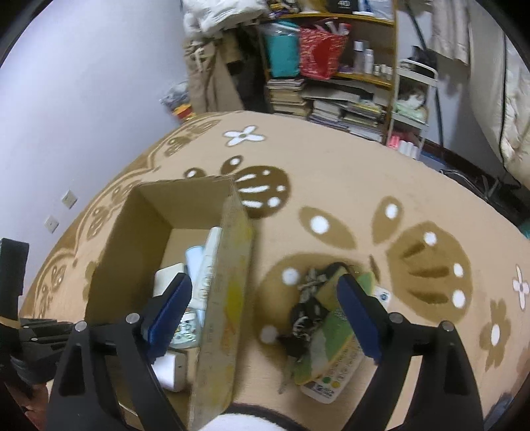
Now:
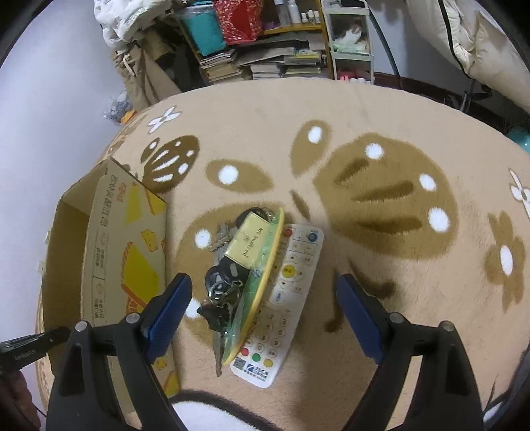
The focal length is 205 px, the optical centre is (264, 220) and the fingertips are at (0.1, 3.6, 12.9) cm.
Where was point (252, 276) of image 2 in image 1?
[336, 318]
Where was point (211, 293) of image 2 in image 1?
[294, 325]
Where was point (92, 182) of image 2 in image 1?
[188, 189]
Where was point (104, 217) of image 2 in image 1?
[227, 241]
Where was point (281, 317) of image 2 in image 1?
[352, 351]
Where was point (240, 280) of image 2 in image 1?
[321, 319]
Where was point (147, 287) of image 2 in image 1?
[237, 312]
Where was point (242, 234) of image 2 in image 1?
[331, 283]
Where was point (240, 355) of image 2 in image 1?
[314, 378]
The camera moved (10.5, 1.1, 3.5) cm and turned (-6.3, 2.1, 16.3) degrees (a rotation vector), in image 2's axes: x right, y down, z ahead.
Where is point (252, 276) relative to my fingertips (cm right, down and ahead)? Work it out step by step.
In image 1: (336, 318)
Lens distortion: too large to triangulate
Estimated depth ~ 16.7 cm
Right of the camera = (x - centre x) * depth / focal length = (252 - 264) * 16.7 / 205 = -1.0 cm
Down from the camera = (y - centre y) * depth / focal length = (276 - 220) * 16.7 / 205 = 4.6 cm
Offset = (right, down, depth) - fingertips = (-1.0, 4.6, 16.7) - (0.1, 3.6, 12.9) = (-1.1, 1.0, 3.8) cm
Would closing now pinch that exact spot? no
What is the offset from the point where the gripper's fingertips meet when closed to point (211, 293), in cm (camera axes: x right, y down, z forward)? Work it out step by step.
In image 1: (294, 325)
Lens distortion: too large to triangulate
Estimated depth ~ 18.2 cm
Right of the camera ~ -5.0 cm
Down from the camera ~ 6.9 cm
Offset = (right, down, depth) - fingertips = (-5.0, 6.9, 18.2) - (0.1, 3.6, 12.9) = (-5.1, 3.3, 5.3) cm
Would closing now pinch that exact spot? no
